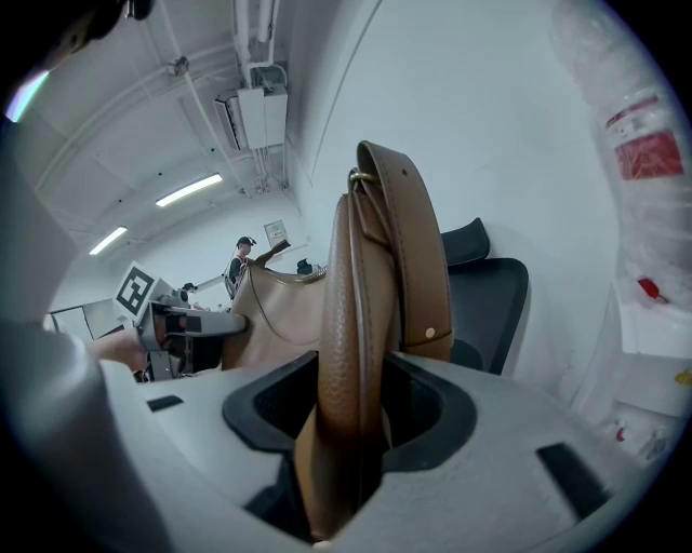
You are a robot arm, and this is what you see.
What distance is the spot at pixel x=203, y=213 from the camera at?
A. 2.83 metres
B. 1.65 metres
A. 2.83 metres
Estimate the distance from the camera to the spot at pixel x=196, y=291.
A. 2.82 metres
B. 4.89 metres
A. 2.82 metres
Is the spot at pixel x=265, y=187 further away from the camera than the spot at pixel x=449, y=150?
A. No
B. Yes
B. Yes
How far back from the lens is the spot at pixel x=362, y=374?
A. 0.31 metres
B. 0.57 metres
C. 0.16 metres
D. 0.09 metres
D. 0.09 metres
